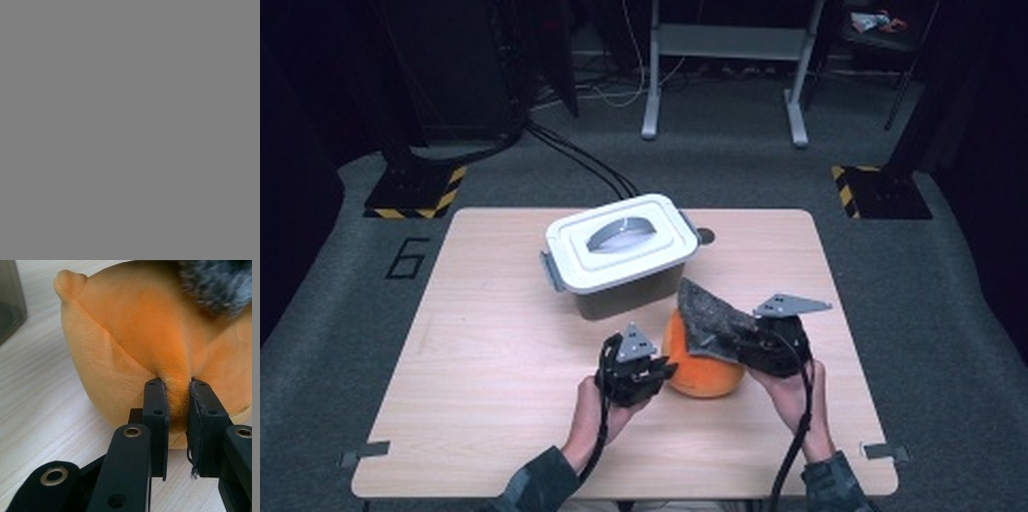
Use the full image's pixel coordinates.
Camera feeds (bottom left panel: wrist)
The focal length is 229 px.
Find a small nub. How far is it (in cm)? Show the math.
Location: (69, 283)
Edges: (56, 290), (80, 274)
Size in the image = sqrt((80 - 56)^2 + (290 - 274)^2) = 29 px
Real size: about 1.4 cm
Distance from the camera = focal length * real size / size in the image = 229 * 1.4 / 29 = 11.1 cm
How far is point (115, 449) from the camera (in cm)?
6.3
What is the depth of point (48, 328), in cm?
23.8
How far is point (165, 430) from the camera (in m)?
0.078
